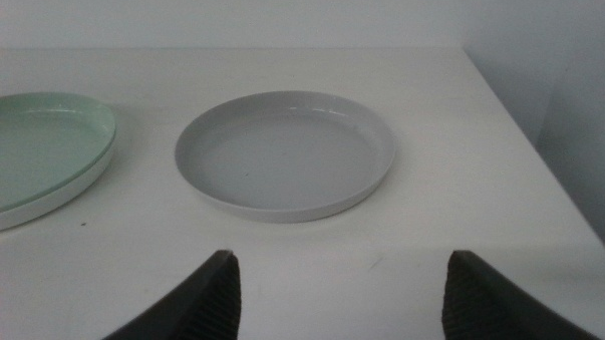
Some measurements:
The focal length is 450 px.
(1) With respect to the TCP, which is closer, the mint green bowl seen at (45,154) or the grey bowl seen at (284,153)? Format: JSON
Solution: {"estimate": "grey bowl"}
